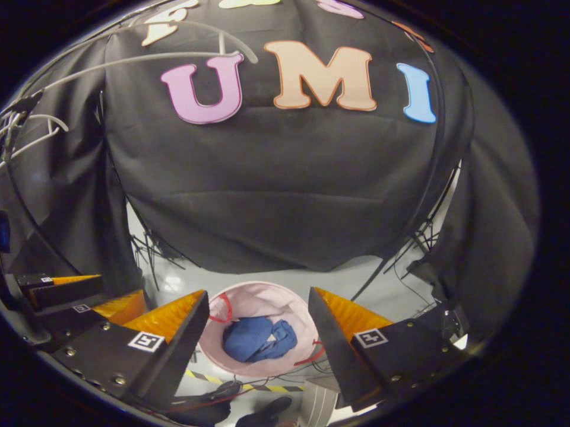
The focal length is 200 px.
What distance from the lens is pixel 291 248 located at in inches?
35.99

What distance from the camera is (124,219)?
0.65 meters

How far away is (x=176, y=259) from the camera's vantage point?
104.0cm

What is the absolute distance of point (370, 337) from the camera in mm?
69

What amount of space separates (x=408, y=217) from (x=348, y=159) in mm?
495

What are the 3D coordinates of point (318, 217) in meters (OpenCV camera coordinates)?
(0.141, 0.021, 0.780)

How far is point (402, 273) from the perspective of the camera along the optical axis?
1.14 metres

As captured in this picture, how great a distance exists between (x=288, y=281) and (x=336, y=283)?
0.30 meters

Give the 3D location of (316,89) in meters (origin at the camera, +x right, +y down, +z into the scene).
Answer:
(0.116, -0.433, 0.462)

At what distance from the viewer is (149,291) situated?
839 mm

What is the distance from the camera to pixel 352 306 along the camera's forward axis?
0.11m

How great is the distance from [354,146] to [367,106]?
17.7 cm

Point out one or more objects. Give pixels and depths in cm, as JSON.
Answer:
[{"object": "floor", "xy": [350, 279], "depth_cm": 109.5}]

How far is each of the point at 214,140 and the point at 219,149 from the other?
0.04m

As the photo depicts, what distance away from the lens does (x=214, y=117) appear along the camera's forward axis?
1.687ft

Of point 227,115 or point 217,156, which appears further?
point 217,156

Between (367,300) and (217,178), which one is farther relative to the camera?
(367,300)

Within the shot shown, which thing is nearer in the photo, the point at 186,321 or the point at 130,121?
the point at 186,321
